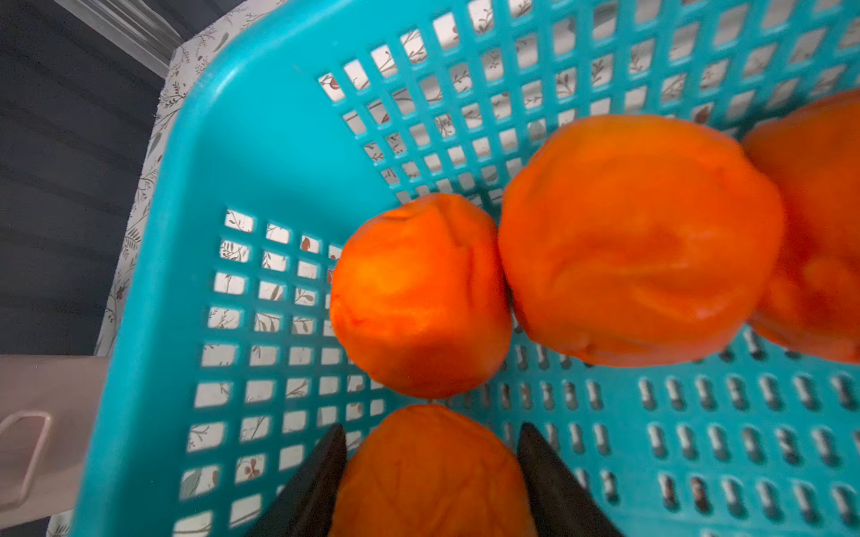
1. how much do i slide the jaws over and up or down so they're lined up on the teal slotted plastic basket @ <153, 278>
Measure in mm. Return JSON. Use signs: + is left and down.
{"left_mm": 75, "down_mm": -49}
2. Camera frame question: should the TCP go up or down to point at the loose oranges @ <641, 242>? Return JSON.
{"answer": "up"}
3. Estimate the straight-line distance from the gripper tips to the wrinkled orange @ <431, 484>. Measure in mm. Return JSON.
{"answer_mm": 27}
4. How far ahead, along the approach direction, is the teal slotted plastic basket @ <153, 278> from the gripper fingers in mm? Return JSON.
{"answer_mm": 9}
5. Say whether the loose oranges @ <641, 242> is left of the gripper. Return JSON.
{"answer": false}
